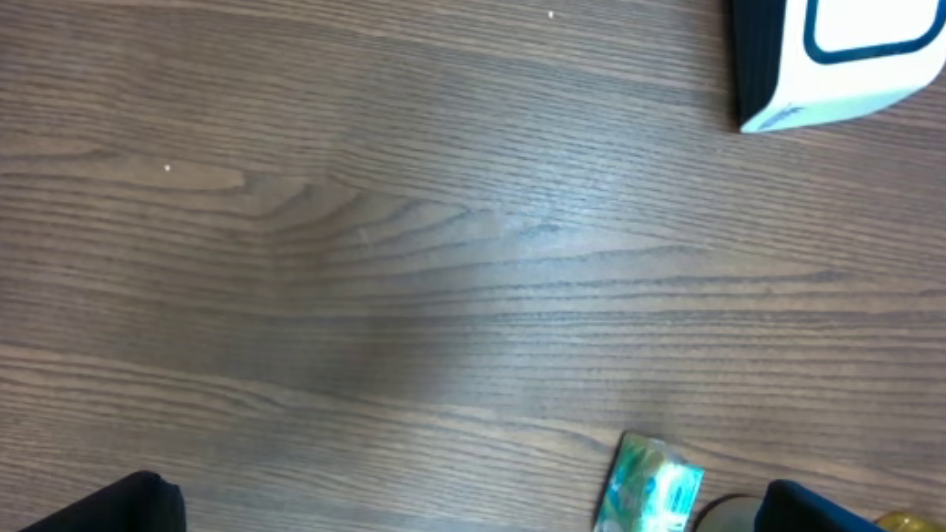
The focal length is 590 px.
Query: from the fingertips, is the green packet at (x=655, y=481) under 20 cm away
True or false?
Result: False.
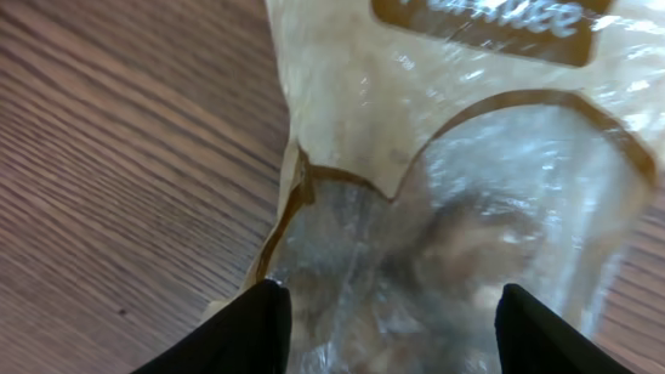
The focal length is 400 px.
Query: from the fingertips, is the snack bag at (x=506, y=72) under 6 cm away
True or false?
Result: False.
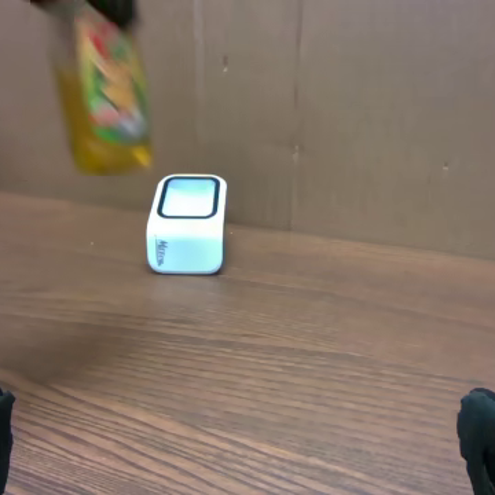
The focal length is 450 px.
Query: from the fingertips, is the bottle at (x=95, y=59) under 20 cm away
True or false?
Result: False.
